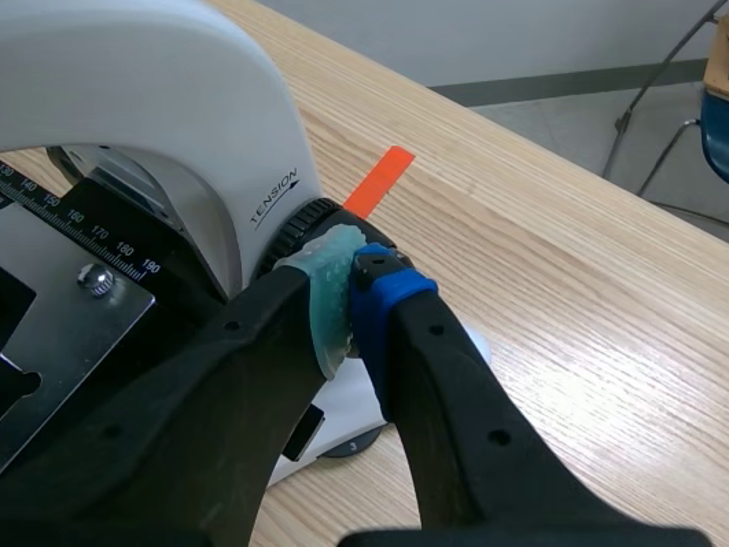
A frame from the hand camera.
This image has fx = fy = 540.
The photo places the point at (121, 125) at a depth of 0.11 m.
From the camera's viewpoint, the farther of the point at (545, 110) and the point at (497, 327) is the point at (545, 110).
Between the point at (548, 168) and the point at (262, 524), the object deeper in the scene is the point at (548, 168).
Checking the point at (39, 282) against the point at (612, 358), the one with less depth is the point at (39, 282).
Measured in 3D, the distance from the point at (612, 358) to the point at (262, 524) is 0.23 m.
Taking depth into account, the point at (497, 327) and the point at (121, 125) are 0.28 m apart.
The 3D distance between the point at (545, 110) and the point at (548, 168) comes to 1.02 m.
